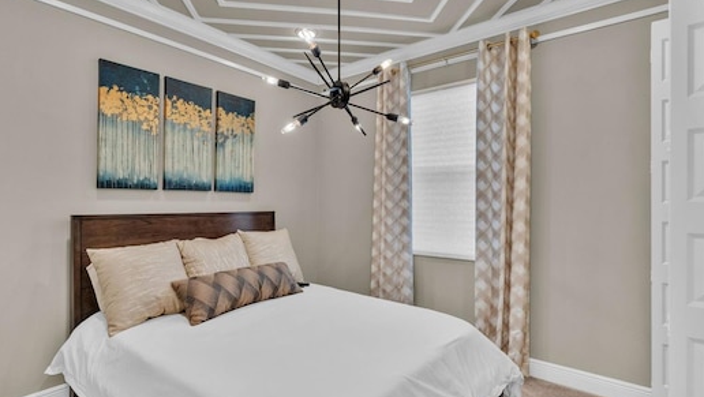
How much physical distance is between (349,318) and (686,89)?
1.87m

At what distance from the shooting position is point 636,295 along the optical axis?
7.75 ft

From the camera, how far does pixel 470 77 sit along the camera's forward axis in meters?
3.09

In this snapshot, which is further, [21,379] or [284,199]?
[284,199]

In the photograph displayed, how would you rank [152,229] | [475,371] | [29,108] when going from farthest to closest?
1. [152,229]
2. [29,108]
3. [475,371]

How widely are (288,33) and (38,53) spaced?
5.45ft

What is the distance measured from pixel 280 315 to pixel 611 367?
2.22 meters

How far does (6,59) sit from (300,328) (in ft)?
7.38

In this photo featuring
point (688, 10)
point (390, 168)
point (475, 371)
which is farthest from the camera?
point (390, 168)

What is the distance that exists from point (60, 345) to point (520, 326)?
305cm

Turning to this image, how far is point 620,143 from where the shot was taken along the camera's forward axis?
243cm

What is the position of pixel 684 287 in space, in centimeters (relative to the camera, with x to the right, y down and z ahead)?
(127, 34, 140)

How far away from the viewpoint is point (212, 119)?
3.14 metres

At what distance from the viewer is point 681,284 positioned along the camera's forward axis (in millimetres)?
1405

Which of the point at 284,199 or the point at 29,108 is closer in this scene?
the point at 29,108

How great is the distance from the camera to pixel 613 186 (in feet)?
8.07

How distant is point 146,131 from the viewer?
8.93ft

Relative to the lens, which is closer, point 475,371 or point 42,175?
point 475,371

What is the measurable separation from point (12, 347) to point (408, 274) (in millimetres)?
2710

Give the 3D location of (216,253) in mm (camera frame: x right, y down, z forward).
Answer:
(-971, 394, 2691)

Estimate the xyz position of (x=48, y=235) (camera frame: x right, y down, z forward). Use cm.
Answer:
(-184, 23, 230)

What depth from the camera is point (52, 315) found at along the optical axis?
232cm

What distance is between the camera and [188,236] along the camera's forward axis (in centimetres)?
291
